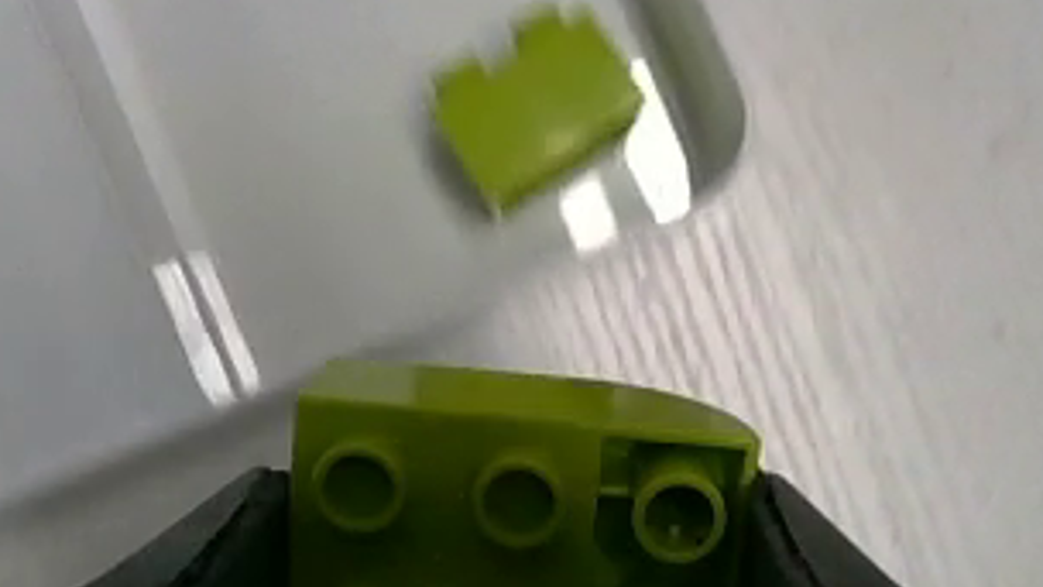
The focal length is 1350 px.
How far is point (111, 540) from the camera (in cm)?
24.9
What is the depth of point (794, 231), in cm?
25.7
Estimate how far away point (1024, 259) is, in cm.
26.0
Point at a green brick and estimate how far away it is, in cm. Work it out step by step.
Location: (509, 537)
Edge pixels: (293, 516), (737, 558)
Apparent size = sqrt((737 - 293)^2 + (558 - 516)^2) = 446 px
Physical size: about 4.5 cm
Distance = focal length * physical size / apparent size = 1350 * 4.5 / 446 = 13.6 cm
